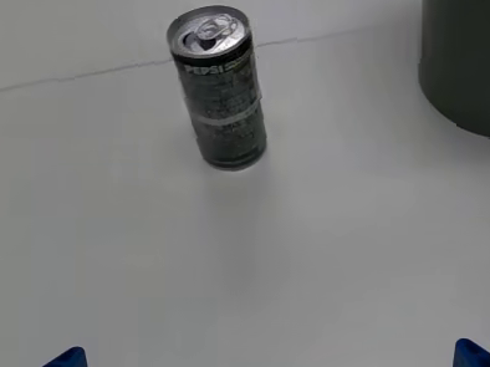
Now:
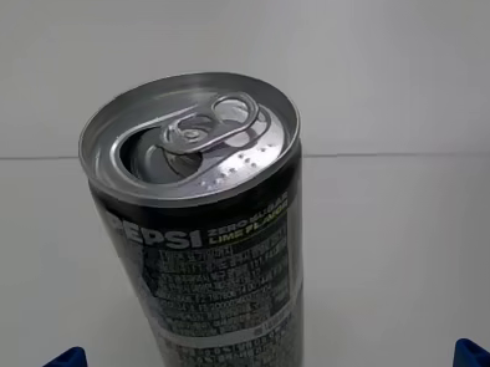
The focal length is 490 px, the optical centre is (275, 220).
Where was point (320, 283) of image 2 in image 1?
[270, 108]
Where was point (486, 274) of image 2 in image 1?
[352, 90]
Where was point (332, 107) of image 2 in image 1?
[260, 15]
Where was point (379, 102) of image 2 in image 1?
[289, 7]
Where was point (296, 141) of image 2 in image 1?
[249, 28]
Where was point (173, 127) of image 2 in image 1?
[200, 31]
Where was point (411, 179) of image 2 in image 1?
[311, 50]
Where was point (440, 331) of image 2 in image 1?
[330, 118]
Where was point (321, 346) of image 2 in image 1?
[275, 134]
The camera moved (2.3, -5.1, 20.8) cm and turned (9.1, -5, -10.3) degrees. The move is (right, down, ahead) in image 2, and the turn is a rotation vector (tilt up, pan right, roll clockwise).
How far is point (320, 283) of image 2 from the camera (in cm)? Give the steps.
Same point in image 1: (270, 108)
Lens distortion: small
With the camera's turn undone = (270, 108) rotated by (-9.1, 5, 10.3) degrees = (325, 192)
Disparity in y = 192 - 283 = -91 px
Pixels from centre = 192 - 220 = -28 px
Depth = (focal length · move down - pixels from centre · move ahead) / disparity = (490 · (-5.1) - (-28) · 20.8) / (-91) = (-2499 - (-582.4)) / (-91) = -1916.6 / (-91) = 21.1 cm
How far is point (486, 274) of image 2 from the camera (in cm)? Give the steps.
Same point in image 1: (352, 90)
Lens distortion: small
With the camera's turn undone = (352, 90) rotated by (-9.1, 5, 10.3) degrees = (409, 188)
Disparity in y = 188 - 274 = -86 px
Pixels from centre = 188 - 220 = -32 px
Depth = (focal length · move down - pixels from centre · move ahead) / disparity = (490 · (-5.1) - (-32) · 20.8) / (-86) = (-2499 - (-665.6)) / (-86) = -1833.4 / (-86) = 21.3 cm
